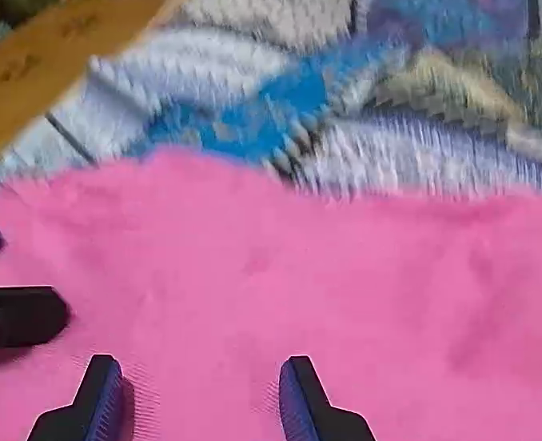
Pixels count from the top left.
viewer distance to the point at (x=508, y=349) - 5.2 in
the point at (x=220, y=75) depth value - 18.9 in
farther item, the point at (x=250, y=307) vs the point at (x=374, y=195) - The point at (x=374, y=195)
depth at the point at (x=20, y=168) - 15.3 in
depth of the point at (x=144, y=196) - 8.4 in
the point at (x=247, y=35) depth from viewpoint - 20.2 in
